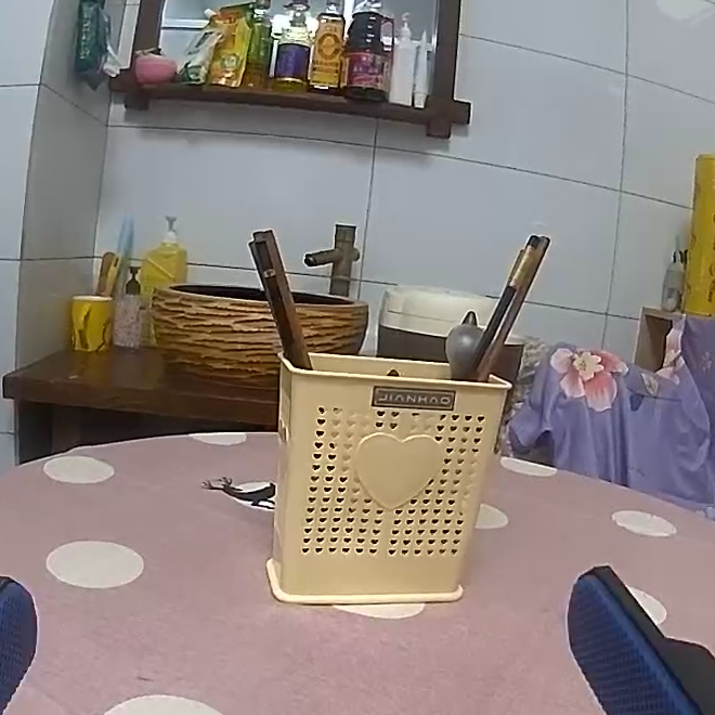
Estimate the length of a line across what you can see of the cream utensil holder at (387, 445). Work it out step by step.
Real size ≈ 13.4 cm
Edge pixels: (278, 476), (482, 490)
Size in the image = √((482 − 278)² + (490 − 476)²) = 204 px
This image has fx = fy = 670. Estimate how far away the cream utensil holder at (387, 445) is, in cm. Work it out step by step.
Depth = focal length × real size / size in the image = 670 × 13.4 / 204 = 44.0 cm
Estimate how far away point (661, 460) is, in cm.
99.5
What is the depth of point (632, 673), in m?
0.085
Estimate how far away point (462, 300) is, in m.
0.966
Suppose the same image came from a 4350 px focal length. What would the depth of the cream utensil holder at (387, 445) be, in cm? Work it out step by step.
Depth = focal length × real size / size in the image = 4350 × 13.4 / 204 = 285.7 cm
